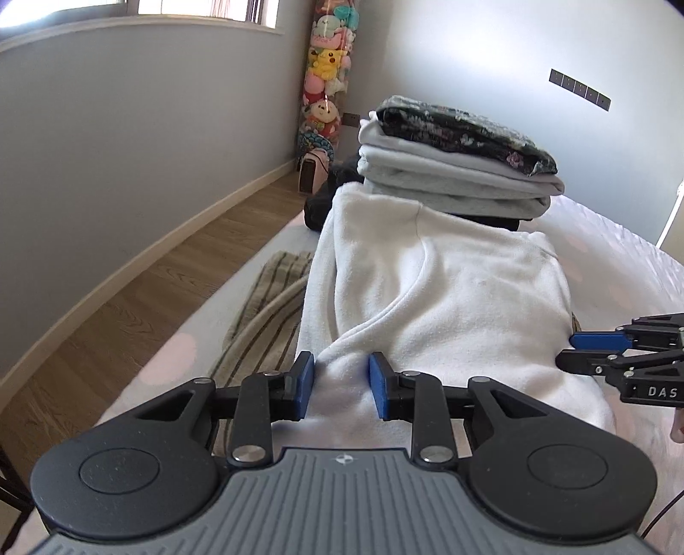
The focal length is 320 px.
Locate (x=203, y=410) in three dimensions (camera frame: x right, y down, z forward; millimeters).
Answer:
(-39, 35, 77)

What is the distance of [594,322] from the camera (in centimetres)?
41.9

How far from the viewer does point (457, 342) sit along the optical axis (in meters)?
0.164

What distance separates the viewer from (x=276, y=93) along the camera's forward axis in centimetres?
152.1

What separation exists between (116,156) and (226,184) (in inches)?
27.29

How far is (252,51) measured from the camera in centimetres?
118.6

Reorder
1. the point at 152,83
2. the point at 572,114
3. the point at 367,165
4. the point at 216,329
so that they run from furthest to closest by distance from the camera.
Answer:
the point at 572,114, the point at 152,83, the point at 367,165, the point at 216,329

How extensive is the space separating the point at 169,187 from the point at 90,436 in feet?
4.243

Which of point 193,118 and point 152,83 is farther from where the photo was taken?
point 193,118

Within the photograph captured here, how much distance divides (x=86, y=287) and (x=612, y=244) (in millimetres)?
1754

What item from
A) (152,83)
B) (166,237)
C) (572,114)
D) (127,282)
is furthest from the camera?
(572,114)

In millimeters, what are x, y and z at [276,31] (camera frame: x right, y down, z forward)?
(-355, -1331, 1252)

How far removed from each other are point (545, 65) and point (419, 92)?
2.787 ft

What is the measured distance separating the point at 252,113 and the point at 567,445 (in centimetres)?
172.3

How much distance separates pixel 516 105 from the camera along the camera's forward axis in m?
1.487

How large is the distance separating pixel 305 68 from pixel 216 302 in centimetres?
190.9

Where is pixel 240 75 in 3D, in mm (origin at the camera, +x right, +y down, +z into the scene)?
(-485, -984, 1201)

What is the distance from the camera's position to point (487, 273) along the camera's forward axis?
203 millimetres

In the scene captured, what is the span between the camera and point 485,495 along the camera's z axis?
4.6cm

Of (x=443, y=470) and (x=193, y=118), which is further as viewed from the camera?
(x=193, y=118)

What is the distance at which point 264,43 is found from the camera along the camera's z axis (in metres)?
1.223

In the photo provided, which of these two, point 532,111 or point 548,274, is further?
point 532,111

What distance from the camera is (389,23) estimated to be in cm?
145.7
